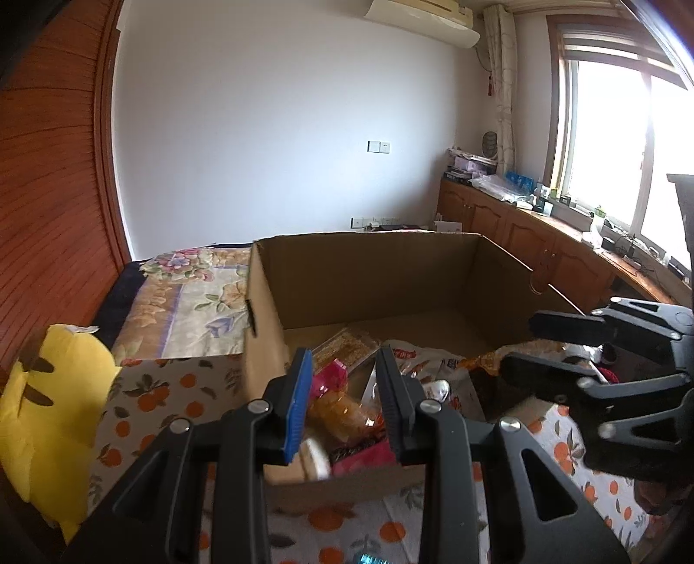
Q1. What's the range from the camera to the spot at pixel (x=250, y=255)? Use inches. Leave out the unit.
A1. 9.2

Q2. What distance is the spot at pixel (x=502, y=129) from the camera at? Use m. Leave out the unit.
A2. 1.480

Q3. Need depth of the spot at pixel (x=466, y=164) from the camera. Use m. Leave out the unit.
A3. 1.730

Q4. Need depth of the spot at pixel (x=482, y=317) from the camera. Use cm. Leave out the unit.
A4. 34.5

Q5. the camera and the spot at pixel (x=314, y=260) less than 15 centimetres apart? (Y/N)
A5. N

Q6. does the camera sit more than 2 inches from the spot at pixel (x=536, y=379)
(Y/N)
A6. Y

